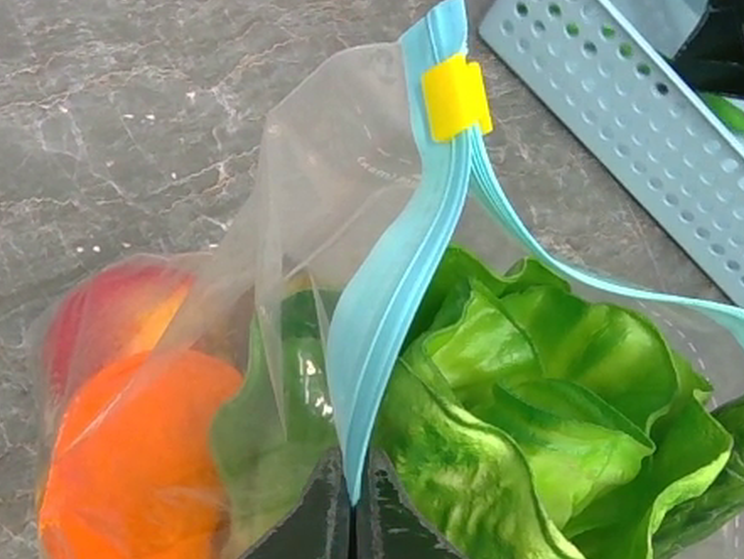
- In the camera's view, should the gripper head left or right to get from the yellow slider to the red fruit @ [112, 306]?
Options: right | left
- left
- Would the red fruit @ [112, 306] need a longer hook than the yellow slider to pull it in to the camera?
Options: yes | no
- yes
- From which side of the photo should a sideways-moving cover start so that the red fruit @ [112, 306] stays visible longer than the yellow slider, right or left?
Options: left | right
- right
- Is `depth(the yellow slider) - depth(the red fruit @ [112, 306])` positive or negative?
Options: negative | positive
- negative
